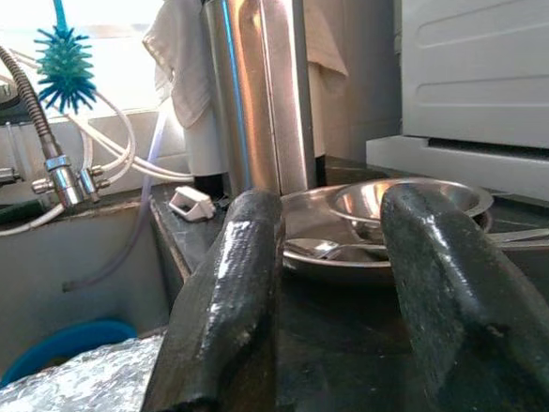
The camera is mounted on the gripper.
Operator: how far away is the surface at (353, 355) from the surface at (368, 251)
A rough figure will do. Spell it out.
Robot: Nine centimetres.
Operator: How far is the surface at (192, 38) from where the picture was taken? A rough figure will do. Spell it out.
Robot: Forty-six centimetres.
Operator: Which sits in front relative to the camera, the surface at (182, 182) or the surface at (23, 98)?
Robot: The surface at (23, 98).
